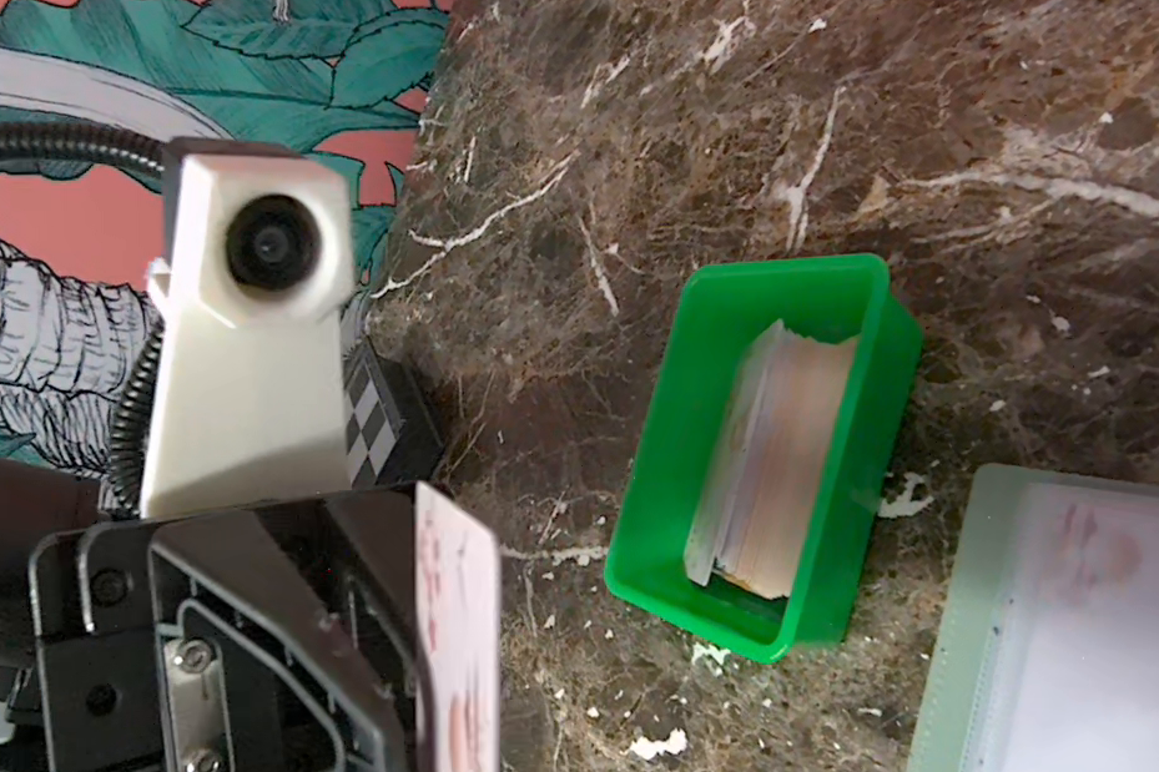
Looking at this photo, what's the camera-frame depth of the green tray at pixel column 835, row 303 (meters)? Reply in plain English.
Looking through the camera, the green tray at pixel column 835, row 303 is about 0.303 m away.
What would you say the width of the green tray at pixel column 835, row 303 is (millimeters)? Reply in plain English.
A grasp on the green tray at pixel column 835, row 303 requires a jaw opening of about 95 mm.
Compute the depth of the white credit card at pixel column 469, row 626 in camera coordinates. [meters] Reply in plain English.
In this image, the depth of the white credit card at pixel column 469, row 626 is roughly 0.100 m.
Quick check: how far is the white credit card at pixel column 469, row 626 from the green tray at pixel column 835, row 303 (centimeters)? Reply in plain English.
Measured in 3D, the distance from the white credit card at pixel column 469, row 626 to the green tray at pixel column 835, row 303 is 24.9 cm.
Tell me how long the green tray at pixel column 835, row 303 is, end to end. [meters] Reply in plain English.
The longest measurement of the green tray at pixel column 835, row 303 is around 0.133 m.
